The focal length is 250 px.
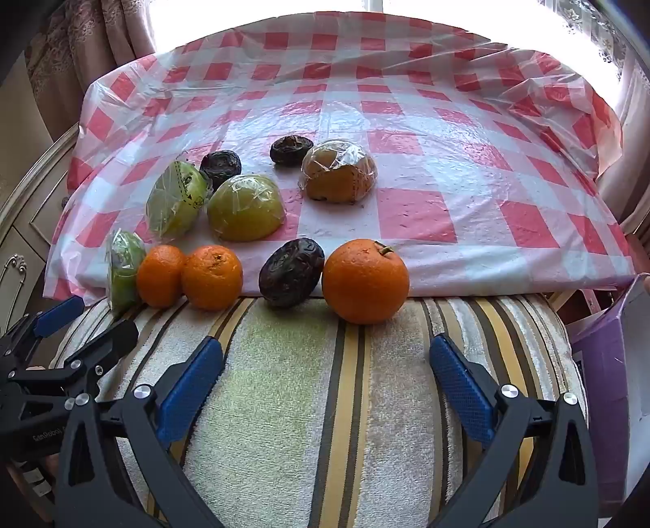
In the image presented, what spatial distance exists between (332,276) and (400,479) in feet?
0.298

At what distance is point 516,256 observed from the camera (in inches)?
5.84

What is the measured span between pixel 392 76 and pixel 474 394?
22.45 inches

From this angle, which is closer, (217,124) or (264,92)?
(217,124)

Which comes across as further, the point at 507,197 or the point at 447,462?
the point at 507,197

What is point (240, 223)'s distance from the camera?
160 mm

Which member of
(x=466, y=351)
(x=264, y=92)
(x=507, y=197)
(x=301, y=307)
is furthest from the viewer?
(x=264, y=92)

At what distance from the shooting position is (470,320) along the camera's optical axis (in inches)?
4.76

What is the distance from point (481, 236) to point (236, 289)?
172 mm

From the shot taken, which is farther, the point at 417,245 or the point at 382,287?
the point at 417,245

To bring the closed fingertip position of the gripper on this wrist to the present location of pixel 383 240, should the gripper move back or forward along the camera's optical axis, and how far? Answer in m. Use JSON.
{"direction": "forward", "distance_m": 0.033}

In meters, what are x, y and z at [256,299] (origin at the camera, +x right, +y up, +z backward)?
(-0.040, -0.017, -0.140)

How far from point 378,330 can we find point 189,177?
0.160 metres

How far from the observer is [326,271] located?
11.8 cm

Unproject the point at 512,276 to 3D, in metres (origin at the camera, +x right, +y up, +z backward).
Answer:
(0.130, -0.005, -0.140)

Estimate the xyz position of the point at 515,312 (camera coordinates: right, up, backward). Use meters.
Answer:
(0.123, -0.028, -0.127)

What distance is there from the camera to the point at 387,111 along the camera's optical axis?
0.285 metres

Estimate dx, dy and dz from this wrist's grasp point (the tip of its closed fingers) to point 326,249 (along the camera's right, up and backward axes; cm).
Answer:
(-0.1, 4.9, -3.2)

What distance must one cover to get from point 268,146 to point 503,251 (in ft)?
0.808

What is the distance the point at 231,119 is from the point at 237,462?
0.398 metres

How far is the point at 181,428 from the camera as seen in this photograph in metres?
0.060

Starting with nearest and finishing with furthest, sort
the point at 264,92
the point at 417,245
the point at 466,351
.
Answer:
the point at 466,351, the point at 417,245, the point at 264,92

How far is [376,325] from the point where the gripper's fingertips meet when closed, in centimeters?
2.7

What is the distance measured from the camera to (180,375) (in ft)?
0.237

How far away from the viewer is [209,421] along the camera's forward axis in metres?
0.076

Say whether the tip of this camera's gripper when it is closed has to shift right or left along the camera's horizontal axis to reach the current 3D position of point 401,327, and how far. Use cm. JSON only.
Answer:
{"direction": "right", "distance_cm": 3.6}

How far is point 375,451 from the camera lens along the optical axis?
7.0 cm
